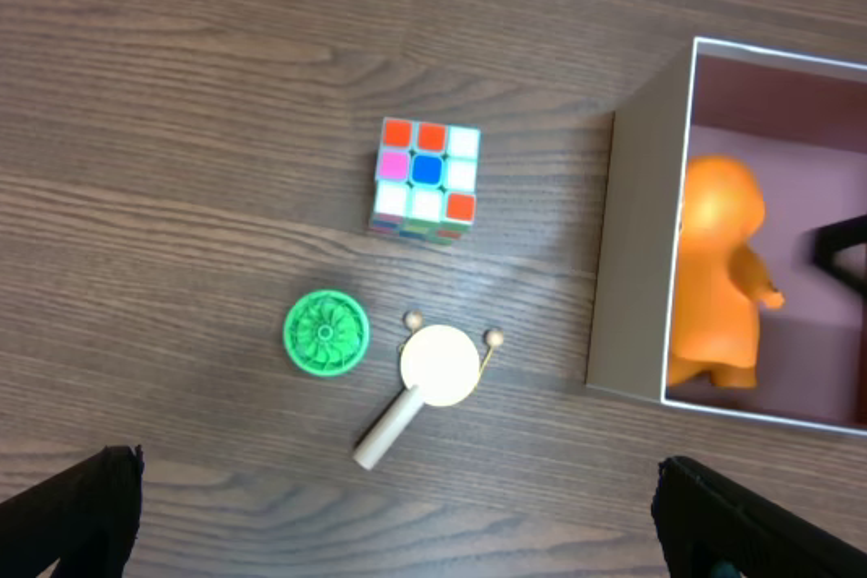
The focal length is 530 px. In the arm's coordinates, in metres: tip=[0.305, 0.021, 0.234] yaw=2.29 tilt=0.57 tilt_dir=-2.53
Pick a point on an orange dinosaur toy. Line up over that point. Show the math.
Orange dinosaur toy: at (721, 284)
Where the gripper would land: (373, 381)
Error right in the picture ~ 0.191 m
Error up in the picture ~ 0.057 m
Picture right, in the arm's axes = (cos(yaw), sin(yaw)) = (cos(2.29), sin(2.29)) = (-0.659, 0.752)
Picture up, in the arm's axes = (-sin(yaw), cos(yaw)) = (-0.752, -0.659)
Move = error right * picture right + error up * picture up = 0.191 * (-0.659, 0.752) + 0.057 * (-0.752, -0.659) = (-0.169, 0.106) m
New position = tip + move = (0.305, 0.021) + (-0.169, 0.106) = (0.136, 0.127) m
Length of the move = sqrt((-0.169)**2 + 0.106**2) = 0.199 m
Lined up to begin with (within 0.02 m)? 0.199 >= 0.02, so no
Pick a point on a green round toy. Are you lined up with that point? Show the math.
Green round toy: at (325, 323)
Where the gripper would land: (373, 381)
Error right in the picture ~ -0.030 m
Error up in the picture ~ 0.036 m
Picture right, in the arm's axes = (cos(yaw), sin(yaw)) = (cos(2.29), sin(2.29)) = (-0.659, 0.752)
Picture up, in the arm's axes = (-sin(yaw), cos(yaw)) = (-0.752, -0.659)
Move = error right * picture right + error up * picture up = -0.030 * (-0.659, 0.752) + 0.036 * (-0.752, -0.659) = (-0.007, -0.046) m
New position = tip + move = (0.305, 0.021) + (-0.007, -0.046) = (0.298, -0.025) m
Length of the move = sqrt((-0.007)**2 + (-0.046)**2) = 0.047 m
Lined up (within 0.02 m)? 0.047 >= 0.02, so no
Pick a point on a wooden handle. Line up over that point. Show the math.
Wooden handle: at (405, 408)
Where the gripper would land: (373, 381)
Error right in the picture ~ 0.019 m
Error up in the picture ~ -0.015 m
Picture right, in the arm's axes = (cos(yaw), sin(yaw)) = (cos(2.29), sin(2.29)) = (-0.659, 0.752)
Picture up, in the arm's axes = (-sin(yaw), cos(yaw)) = (-0.752, -0.659)
Move = error right * picture right + error up * picture up = 0.019 * (-0.659, 0.752) + (-0.015) * (-0.752, -0.659) = (-0.001, 0.024) m
New position = tip + move = (0.305, 0.021) + (-0.001, 0.024) = (0.304, 0.045) m
Length of the move = sqrt((-0.001)**2 + 0.024**2) = 0.024 m
Lined up to begin with (within 0.02 m)? 0.024 >= 0.02, so no
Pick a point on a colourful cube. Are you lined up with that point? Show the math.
Colourful cube: at (426, 172)
Where the gripper would land: (373, 381)
Error right in the picture ~ 0.026 m
Error up in the picture ~ 0.118 m
Picture right, in the arm's axes = (cos(yaw), sin(yaw)) = (cos(2.29), sin(2.29)) = (-0.659, 0.752)
Picture up, in the arm's axes = (-sin(yaw), cos(yaw)) = (-0.752, -0.659)
Move = error right * picture right + error up * picture up = 0.026 * (-0.659, 0.752) + 0.118 * (-0.752, -0.659) = (-0.106, -0.058) m
New position = tip + move = (0.305, 0.021) + (-0.106, -0.058) = (0.199, -0.037) m
Length of the move = sqrt((-0.106)**2 + (-0.058)**2) = 0.121 m
Lined up (within 0.02 m)? 0.121 >= 0.02, so no
